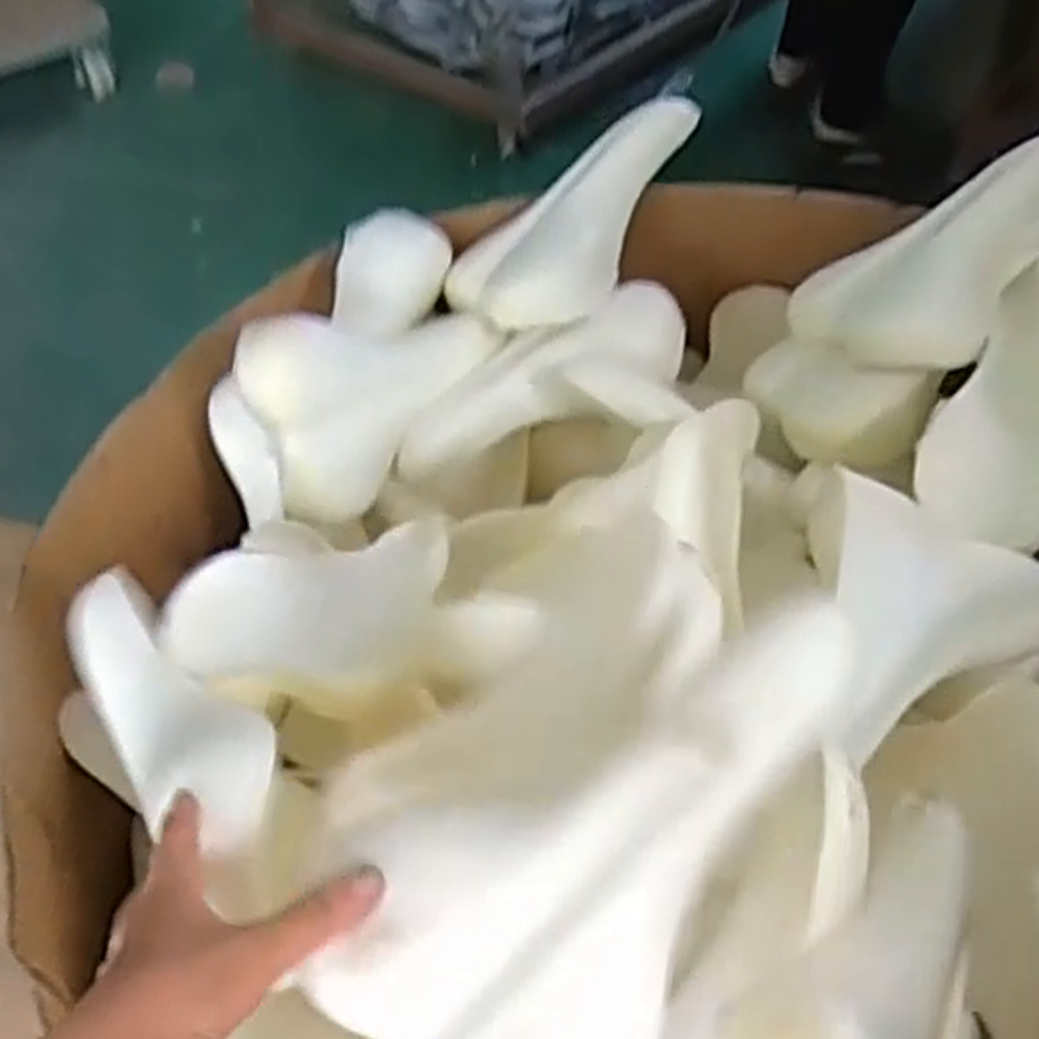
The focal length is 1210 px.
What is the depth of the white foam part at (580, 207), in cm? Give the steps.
Endpoints: (455, 311), (697, 104)
True size: about 26.9 cm
Apparent size = sqrt((697 - 455)^2 + (311 - 104)^2) = 318 px
Depth = focal length * true size / apparent size = 1210 * 26.9 / 318 = 102.4 cm
